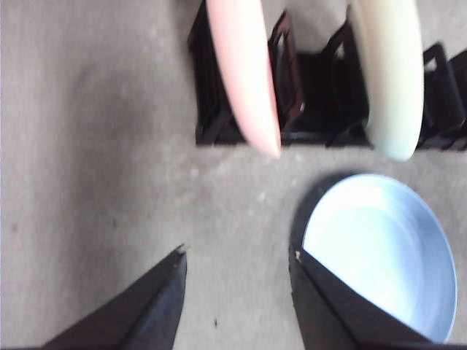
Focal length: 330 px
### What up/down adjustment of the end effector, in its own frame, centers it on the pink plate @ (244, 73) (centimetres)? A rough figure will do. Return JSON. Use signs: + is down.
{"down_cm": -6}

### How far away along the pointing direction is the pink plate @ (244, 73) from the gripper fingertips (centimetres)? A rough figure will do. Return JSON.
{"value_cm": 13}

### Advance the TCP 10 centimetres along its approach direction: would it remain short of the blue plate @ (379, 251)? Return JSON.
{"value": true}

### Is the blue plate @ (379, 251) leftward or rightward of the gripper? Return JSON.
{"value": "right"}

